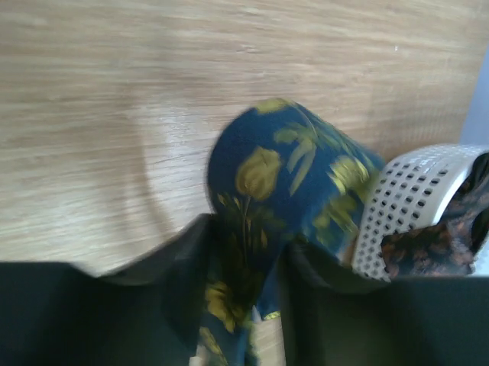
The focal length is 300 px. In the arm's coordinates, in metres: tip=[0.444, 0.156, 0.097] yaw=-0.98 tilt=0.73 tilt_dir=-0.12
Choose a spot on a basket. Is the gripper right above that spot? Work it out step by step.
Basket: pixel (415, 188)
Spot straight below the gripper: (184, 174)
Gap right in the image ≈ 0.206 m
Gap up in the image ≈ -0.031 m
Image right, in the arm's axes = (cos(yaw), sin(yaw)) = (cos(-0.98), sin(-0.98)) = (0.557, -0.830)
Image up, in the arm's axes = (-sin(yaw), cos(yaw)) = (0.830, 0.557)
Move = gap right × image right + gap up × image up = 0.206 × (0.557, -0.830) + (-0.031) × (0.830, 0.557) = (0.089, -0.188) m
New position = tip + move = (0.444, 0.156) + (0.089, -0.188) = (0.533, -0.032) m
Length of the move = √(0.089² + (-0.188)²) = 0.208 m
Lined up (within 0.02 m)? 0.208 ≥ 0.02, so no
